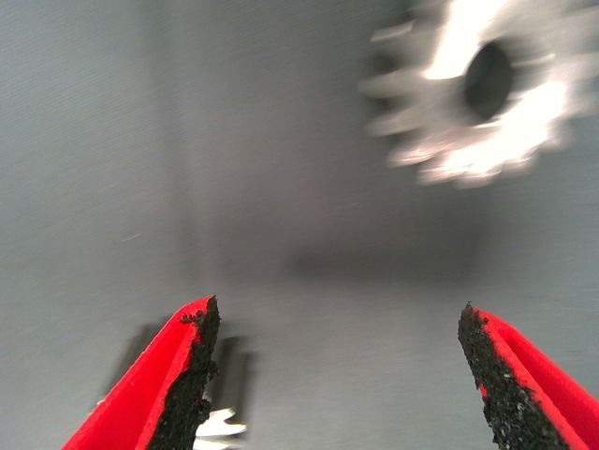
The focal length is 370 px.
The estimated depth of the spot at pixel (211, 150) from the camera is 10.5 centimetres.
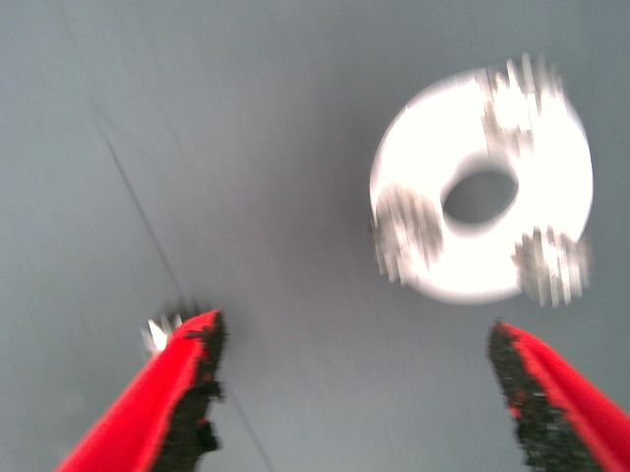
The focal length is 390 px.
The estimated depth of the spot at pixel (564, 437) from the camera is 6.6 centimetres.
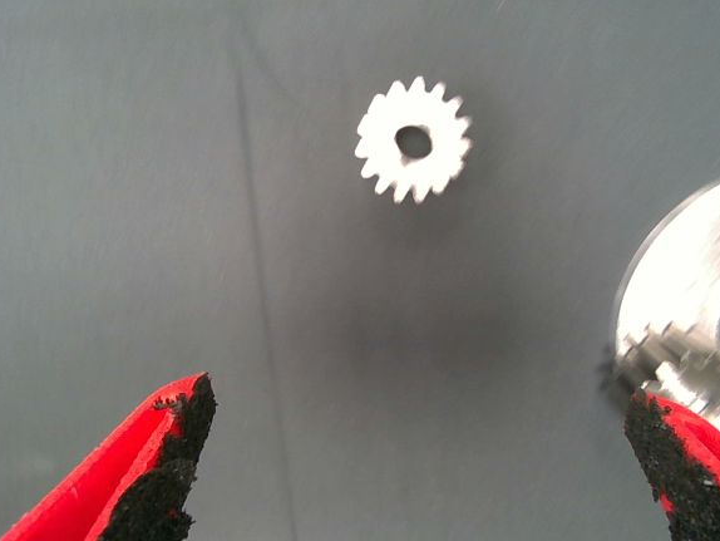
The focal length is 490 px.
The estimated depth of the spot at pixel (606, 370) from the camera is 23.5 centimetres.
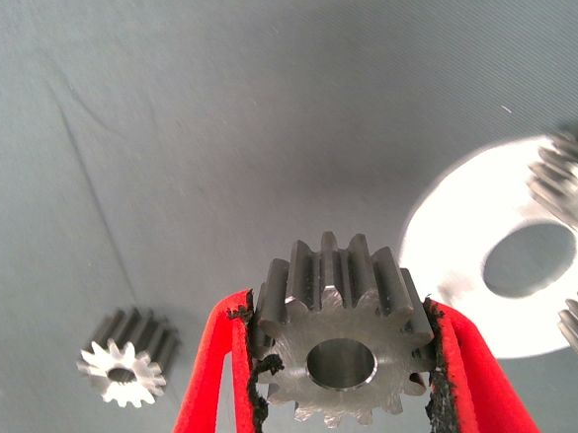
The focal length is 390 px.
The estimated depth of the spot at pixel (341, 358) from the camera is 8.9 centimetres.
